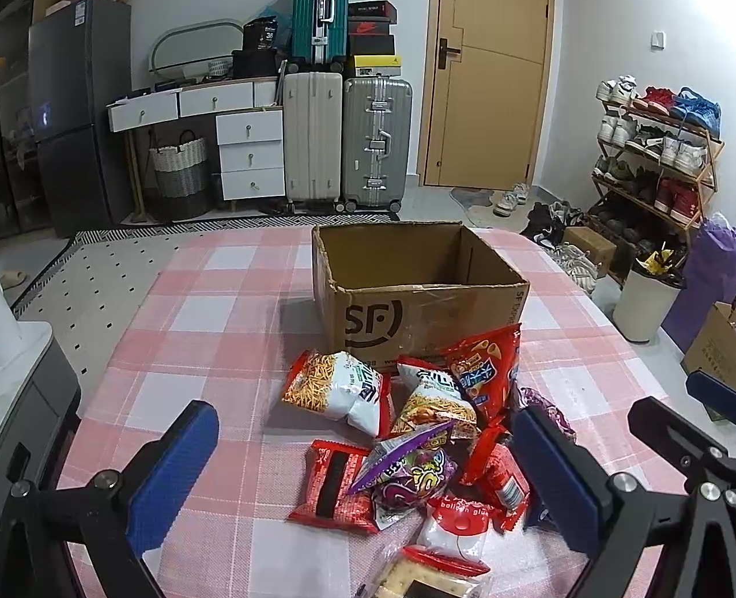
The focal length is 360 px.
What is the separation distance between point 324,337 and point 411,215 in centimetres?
183.7

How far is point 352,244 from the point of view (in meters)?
0.474

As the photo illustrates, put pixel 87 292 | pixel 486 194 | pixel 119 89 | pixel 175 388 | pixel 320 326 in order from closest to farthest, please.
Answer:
1. pixel 175 388
2. pixel 320 326
3. pixel 87 292
4. pixel 119 89
5. pixel 486 194

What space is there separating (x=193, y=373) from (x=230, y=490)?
157 millimetres

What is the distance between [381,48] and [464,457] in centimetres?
217.6

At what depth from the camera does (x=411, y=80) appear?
218.2cm

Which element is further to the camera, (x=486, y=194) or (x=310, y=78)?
(x=486, y=194)

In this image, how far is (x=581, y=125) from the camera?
2065 mm

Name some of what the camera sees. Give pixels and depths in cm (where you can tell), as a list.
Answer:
- clear cracker pack (422, 595)
- table (214, 310): 46.1 cm
- red packet (335, 486): 24.4 cm
- red chip bag (482, 371): 31.8 cm
- bin (644, 305): 113.5 cm
- shoe rack (658, 155)

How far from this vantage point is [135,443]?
271mm

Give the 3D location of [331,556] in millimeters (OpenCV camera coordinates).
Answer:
(-28, 197, 217)

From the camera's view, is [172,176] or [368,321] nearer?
[368,321]

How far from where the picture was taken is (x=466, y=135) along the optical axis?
248.6 cm

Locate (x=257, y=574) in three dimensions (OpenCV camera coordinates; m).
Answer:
(-0.083, 0.207, 0.196)

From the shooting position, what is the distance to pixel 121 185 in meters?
1.730

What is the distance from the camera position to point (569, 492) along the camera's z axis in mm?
67

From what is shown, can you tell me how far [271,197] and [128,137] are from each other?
100.4cm

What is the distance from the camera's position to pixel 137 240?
166.8 centimetres
